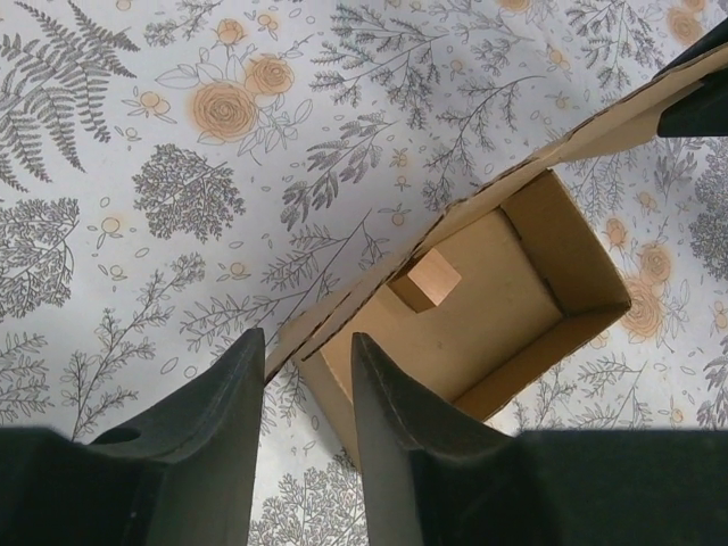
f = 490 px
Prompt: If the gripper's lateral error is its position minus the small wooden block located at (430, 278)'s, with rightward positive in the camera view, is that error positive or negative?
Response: negative

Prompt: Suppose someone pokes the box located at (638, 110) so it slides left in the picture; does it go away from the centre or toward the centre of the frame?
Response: toward the centre

